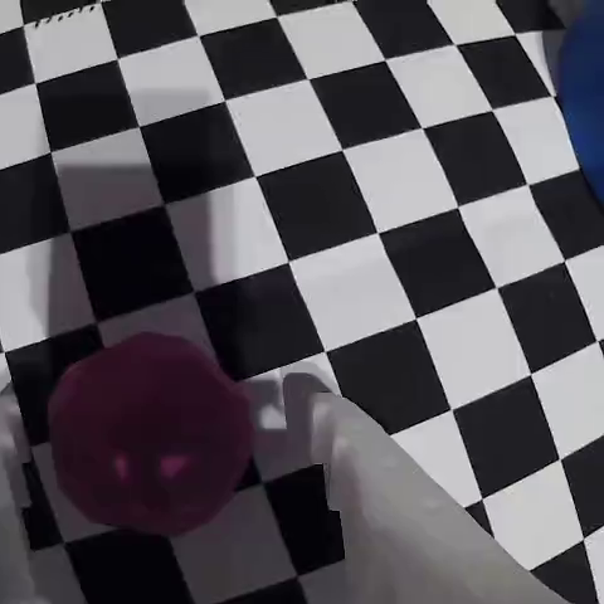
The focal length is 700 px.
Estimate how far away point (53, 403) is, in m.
0.107
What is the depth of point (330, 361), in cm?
13.5
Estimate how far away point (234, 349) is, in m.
0.135
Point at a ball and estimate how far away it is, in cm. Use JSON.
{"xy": [150, 432], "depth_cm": 10.1}
